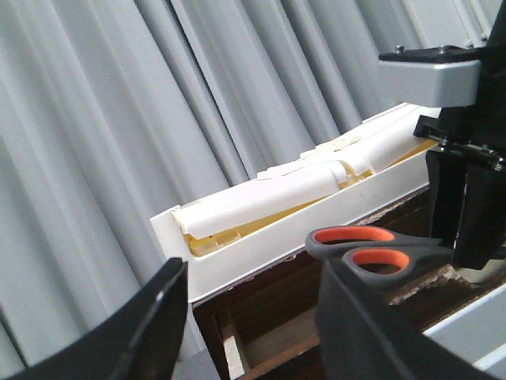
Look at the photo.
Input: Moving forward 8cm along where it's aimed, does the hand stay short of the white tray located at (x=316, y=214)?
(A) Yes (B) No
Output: A
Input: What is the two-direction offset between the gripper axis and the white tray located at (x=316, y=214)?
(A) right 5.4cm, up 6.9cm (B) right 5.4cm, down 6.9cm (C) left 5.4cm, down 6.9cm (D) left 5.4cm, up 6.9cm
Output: B
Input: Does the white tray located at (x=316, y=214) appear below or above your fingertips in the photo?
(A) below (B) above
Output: B
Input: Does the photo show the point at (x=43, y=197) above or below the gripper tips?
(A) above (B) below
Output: A
